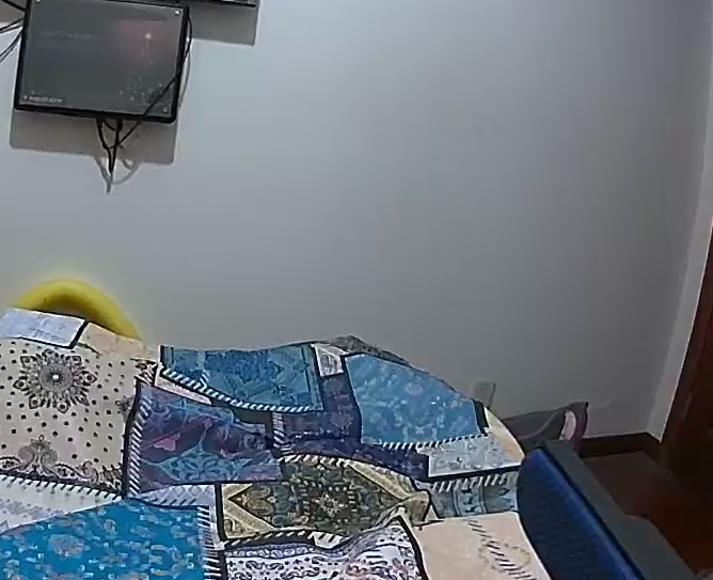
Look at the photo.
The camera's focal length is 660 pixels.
Question: The point at (521, 257) and the patchwork bedspread at (80, 565): which one is nearer to the camera? Use a full sentence.
Answer: Between the point at (521, 257) and the patchwork bedspread at (80, 565), the one closer to the camera is the patchwork bedspread at (80, 565).

Question: Which one is less deep in the scene, the point at (554, 261) or the point at (114, 8)? Use a full sentence.
Answer: Between the point at (554, 261) and the point at (114, 8), the one closer to the camera is the point at (114, 8).

Question: I need the actual distance from the point at (521, 257) to the patchwork bedspread at (80, 565), not the on-screen one. Use a full sentence.
Answer: Between the point at (521, 257) and the patchwork bedspread at (80, 565), the distance is 5.6 ft.

Question: Check if the point at (70, 370) is closer to camera than the point at (454, 553). Reply YES or NO.
Answer: NO

Question: What's the camera depth reading for the point at (635, 35)? Use a full sentence.
Answer: From the lens, the point at (635, 35) is about 6.5 ft away.

